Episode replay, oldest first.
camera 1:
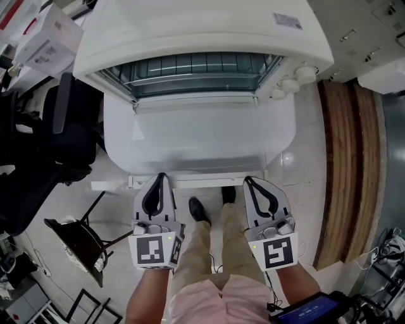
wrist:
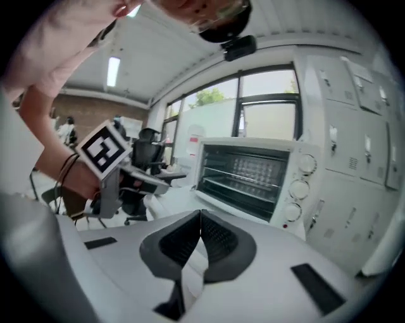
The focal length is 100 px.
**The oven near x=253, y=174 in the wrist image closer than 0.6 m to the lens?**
Yes

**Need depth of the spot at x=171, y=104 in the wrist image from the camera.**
2.784 m

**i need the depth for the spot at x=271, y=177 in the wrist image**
0.403 m

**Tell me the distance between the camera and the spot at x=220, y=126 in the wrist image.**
1.611 m

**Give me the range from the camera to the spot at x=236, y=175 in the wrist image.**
0.536 m

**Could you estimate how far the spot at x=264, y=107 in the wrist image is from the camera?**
1.158 m

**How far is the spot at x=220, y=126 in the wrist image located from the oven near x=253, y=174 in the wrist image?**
1.345 m

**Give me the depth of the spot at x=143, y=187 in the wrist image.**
0.161 m

